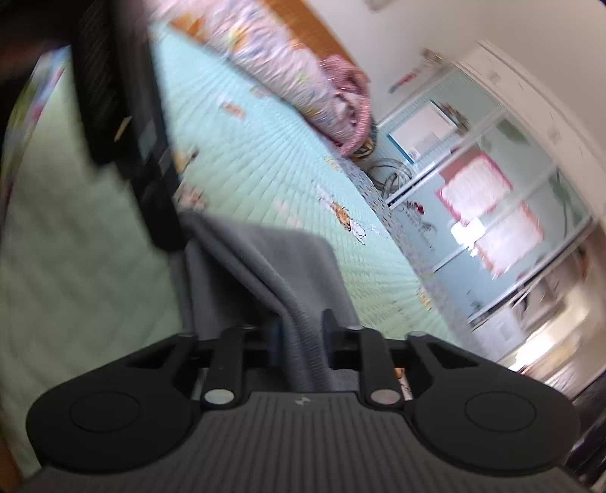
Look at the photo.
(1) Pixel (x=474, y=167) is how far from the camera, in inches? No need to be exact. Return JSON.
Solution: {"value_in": 84}
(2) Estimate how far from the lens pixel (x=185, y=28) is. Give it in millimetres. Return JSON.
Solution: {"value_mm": 655}
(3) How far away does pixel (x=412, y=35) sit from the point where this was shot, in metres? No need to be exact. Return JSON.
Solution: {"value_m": 1.76}
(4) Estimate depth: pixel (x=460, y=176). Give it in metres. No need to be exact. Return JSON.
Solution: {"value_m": 2.21}
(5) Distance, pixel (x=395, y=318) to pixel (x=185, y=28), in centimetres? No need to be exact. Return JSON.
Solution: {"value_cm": 103}
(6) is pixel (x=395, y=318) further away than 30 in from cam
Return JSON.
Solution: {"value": false}
